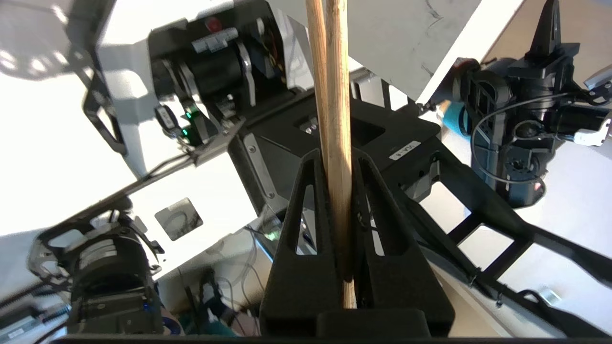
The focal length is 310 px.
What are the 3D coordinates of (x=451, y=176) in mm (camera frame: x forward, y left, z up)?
(331, -157, -1)

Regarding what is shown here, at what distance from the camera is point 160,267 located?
1.528 ft

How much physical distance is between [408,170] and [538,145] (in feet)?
1.097

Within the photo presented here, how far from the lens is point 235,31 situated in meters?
0.663

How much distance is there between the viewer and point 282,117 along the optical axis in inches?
18.96

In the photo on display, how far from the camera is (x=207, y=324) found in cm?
162.0

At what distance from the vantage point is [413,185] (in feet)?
1.050

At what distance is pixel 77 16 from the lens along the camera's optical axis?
0.689 m

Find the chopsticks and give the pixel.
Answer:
[332, 96]

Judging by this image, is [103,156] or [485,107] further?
[103,156]

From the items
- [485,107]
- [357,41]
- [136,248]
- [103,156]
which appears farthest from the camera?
[103,156]

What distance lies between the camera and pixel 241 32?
752mm

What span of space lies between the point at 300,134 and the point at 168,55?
1.272 ft

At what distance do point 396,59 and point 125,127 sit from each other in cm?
62.7

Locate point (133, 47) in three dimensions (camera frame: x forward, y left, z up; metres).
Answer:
(0.564, 0.313, 0.234)

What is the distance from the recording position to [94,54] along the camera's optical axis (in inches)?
21.95

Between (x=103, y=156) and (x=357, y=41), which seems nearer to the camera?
(x=357, y=41)

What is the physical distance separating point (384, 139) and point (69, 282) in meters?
0.438
